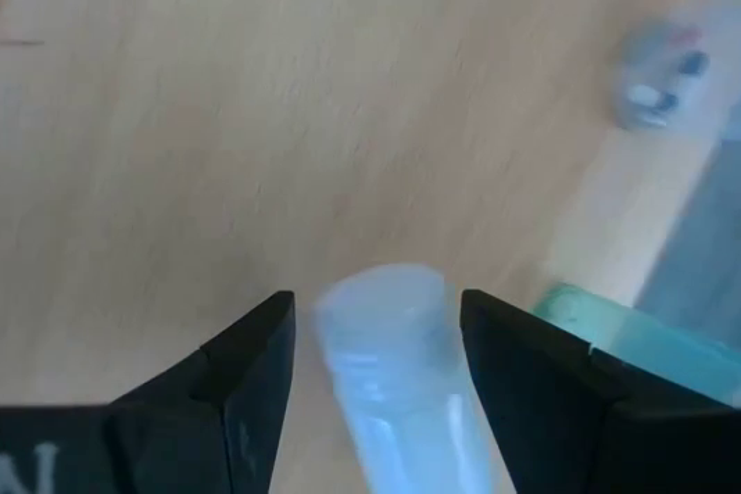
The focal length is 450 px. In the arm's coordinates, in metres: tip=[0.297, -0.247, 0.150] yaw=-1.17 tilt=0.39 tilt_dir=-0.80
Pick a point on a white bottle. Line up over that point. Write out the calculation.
White bottle: at (390, 336)
Spot straight below the gripper: (354, 302)
Error right in the picture ≈ 0.010 m
Error up in the picture ≈ -0.010 m
Picture right, in the arm's axes = (cos(yaw), sin(yaw)) = (cos(-1.17), sin(-1.17)) = (0.390, -0.921)
Picture up, in the arm's axes = (-sin(yaw), cos(yaw)) = (0.921, 0.390)
Move = error right × picture right + error up × picture up = 0.010 × (0.390, -0.921) + (-0.010) × (0.921, 0.390) = (-0.005, -0.013) m
Target = tip + move = (0.297, -0.247) + (-0.005, -0.013) = (0.292, -0.260) m
Distance to move = √((-0.005)² + (-0.013)²) = 0.014 m
Lined up already (within 0.02 m)? 0.014 < 0.02, so yes
